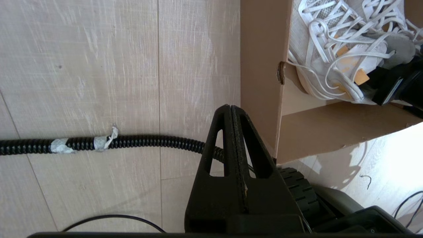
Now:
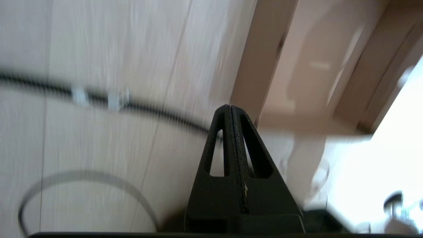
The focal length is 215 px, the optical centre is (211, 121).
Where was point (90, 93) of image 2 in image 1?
[72, 138]
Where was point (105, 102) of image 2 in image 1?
[90, 143]
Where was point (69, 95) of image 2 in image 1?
[49, 146]
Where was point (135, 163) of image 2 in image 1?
[148, 194]
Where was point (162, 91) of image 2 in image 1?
[154, 116]
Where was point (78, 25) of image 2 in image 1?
[30, 70]
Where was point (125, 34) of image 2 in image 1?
[89, 64]
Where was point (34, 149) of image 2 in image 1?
[37, 205]
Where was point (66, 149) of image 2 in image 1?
[70, 198]
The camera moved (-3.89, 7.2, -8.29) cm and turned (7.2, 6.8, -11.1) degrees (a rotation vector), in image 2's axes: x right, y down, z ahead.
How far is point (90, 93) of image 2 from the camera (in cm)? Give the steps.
Match in image 1: (72, 138)
Lens distortion: small
Without the rotation = (72, 138) rotated by (-7.2, -6.8, 11.1) degrees = (27, 136)
Shift in x = 27 - 90 = -63 px
Pixels from centre = 27 - 211 = -184 px
Depth = (focal length · move right - pixels from centre · move ahead) / shift = (215 · (-3.89) - (-184) · (-8.29)) / (-63) = (-836.35 - 1525.36) / (-63) = -2361.71 / (-63) = 37.5 cm
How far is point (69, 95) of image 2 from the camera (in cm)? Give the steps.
Match in image 1: (49, 146)
Lens distortion: small
Without the rotation = (49, 146) rotated by (-7.2, -6.8, 11.1) degrees = (-3, 139)
Shift in x = -3 - 69 = -72 px
Pixels from centre = -3 - 211 = -214 px
Depth = (focal length · move right - pixels from centre · move ahead) / shift = (215 · (-3.89) - (-214) · (-8.29)) / (-72) = (-836.35 - 1774.06) / (-72) = -2610.41 / (-72) = 36.3 cm
